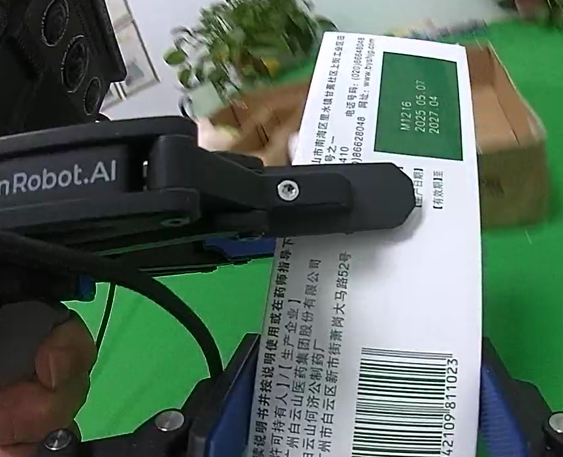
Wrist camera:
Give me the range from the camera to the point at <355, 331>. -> 104 millimetres
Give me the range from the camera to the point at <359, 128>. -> 127 millimetres
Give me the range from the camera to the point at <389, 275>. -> 108 millimetres
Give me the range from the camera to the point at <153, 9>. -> 1277 millimetres
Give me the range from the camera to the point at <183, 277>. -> 397 millimetres
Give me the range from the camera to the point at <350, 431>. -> 94 millimetres
